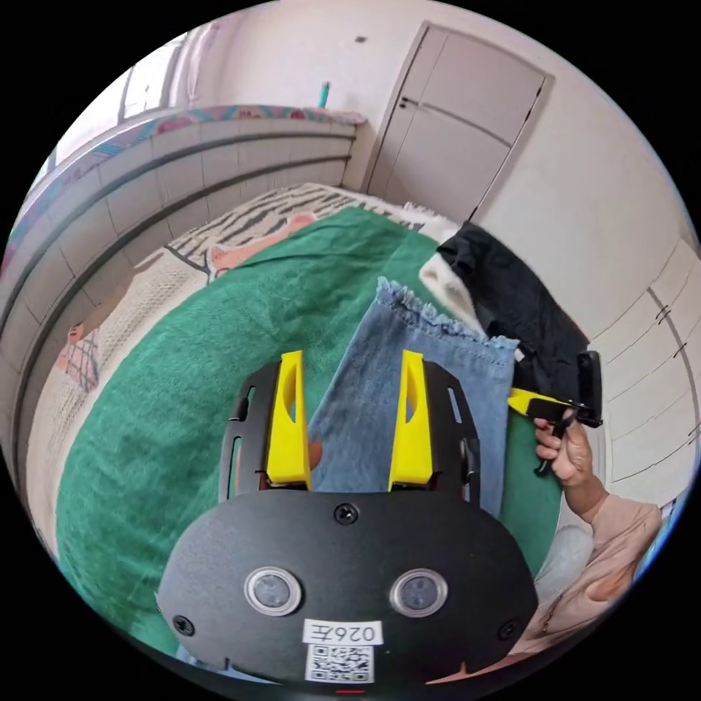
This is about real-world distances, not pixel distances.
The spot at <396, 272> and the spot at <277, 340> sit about 35.8 cm from each other.
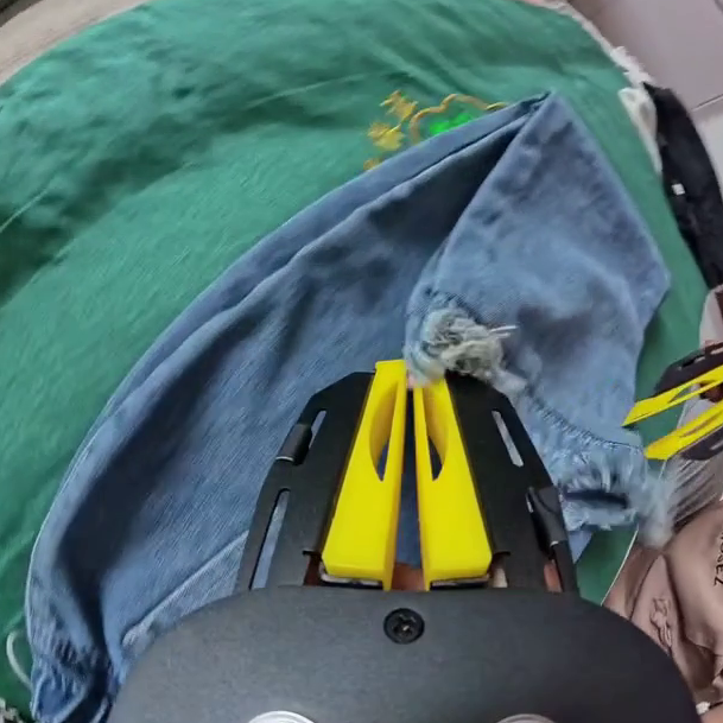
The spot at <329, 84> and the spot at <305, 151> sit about 9.8 cm from each other.
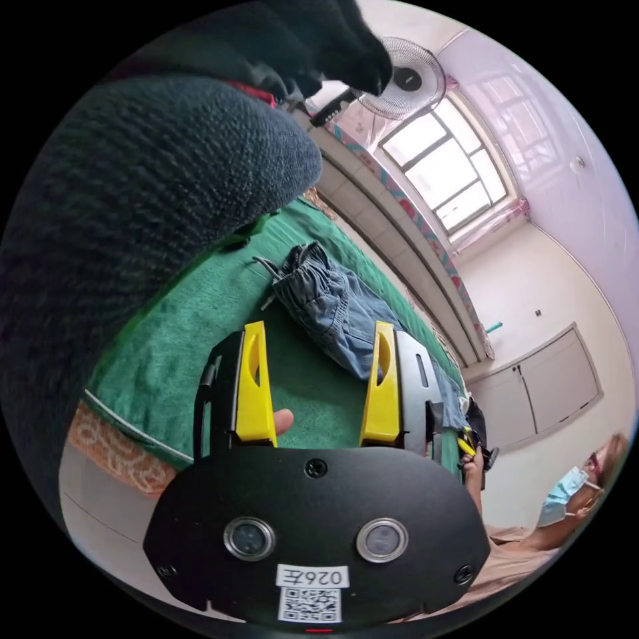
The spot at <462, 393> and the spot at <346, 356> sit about 159.9 cm from each other.
